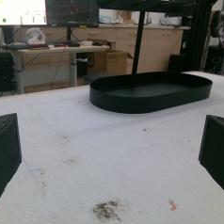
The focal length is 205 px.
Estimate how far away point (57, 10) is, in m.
1.418
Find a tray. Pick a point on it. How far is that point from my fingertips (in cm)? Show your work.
Where the fingertips would meet: pixel (106, 126), depth ~ 11.4 cm
Tray: pixel (148, 100), depth ~ 36.1 cm
Ahead = object depth - fingertip depth = 36.1 - 11.4 = 24.7 cm
Right of the fingertips ~ 9.4 cm
Down from the fingertips ~ -3.0 cm
Total distance = sqrt(ahead**2 + right**2 + down**2) = sqrt(24.7**2 + 9.4**2 + (-3.0)**2) = 26.6 cm
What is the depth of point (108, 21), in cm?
224.6
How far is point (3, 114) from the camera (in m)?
0.364
